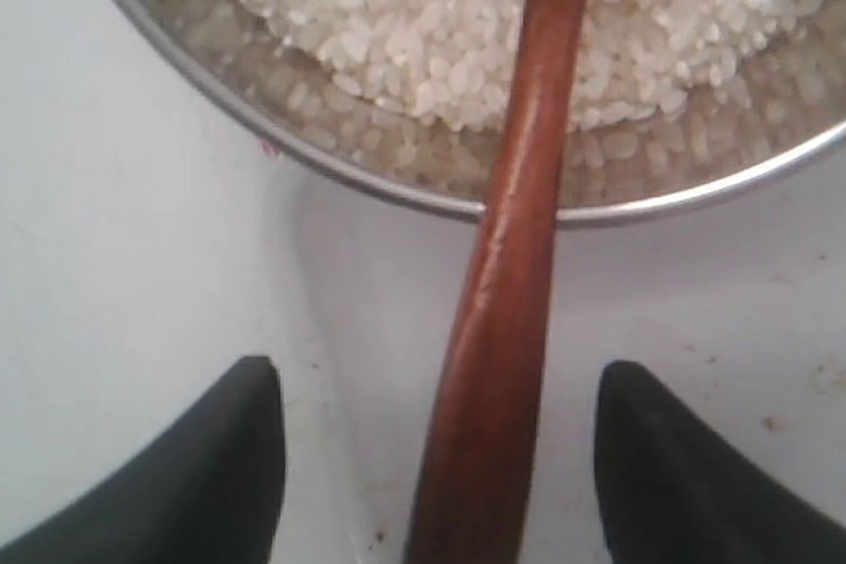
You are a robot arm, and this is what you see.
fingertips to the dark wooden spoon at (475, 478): 21 mm.
